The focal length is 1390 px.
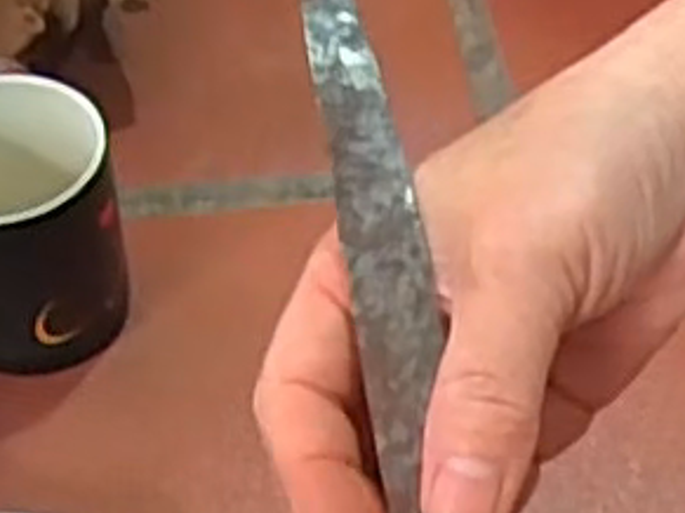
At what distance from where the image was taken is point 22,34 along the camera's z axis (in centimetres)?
61.2

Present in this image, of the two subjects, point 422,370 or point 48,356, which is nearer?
point 422,370

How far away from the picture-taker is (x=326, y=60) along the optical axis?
12.30 inches

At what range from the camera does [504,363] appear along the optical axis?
270 millimetres

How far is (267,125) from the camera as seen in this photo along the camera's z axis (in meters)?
0.667

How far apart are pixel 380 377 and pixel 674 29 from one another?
10.1cm

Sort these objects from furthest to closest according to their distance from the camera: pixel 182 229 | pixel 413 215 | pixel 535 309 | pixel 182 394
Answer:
pixel 182 229 > pixel 182 394 > pixel 413 215 > pixel 535 309

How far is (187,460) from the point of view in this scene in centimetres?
55.2

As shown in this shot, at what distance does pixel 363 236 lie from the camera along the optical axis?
0.975 ft

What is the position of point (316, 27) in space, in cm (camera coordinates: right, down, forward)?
(-0.6, -5.2, 31.6)

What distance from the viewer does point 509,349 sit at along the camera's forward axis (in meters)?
0.270

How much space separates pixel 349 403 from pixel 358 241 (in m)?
0.035

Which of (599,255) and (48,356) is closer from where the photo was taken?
(599,255)

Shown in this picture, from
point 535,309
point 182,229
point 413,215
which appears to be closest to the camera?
point 535,309

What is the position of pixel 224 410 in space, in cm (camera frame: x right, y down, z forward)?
(-4.8, 6.3, 56.4)

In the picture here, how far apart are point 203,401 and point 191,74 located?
0.663ft

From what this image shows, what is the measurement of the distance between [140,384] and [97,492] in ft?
0.172

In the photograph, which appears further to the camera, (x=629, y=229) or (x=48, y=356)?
(x=48, y=356)

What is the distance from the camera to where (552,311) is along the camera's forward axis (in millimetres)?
272

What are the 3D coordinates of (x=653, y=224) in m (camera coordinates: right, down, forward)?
(0.064, -0.007, 0.286)

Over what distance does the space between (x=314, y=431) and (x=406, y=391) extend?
21mm

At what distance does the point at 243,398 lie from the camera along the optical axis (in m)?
0.565

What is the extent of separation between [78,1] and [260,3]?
140mm
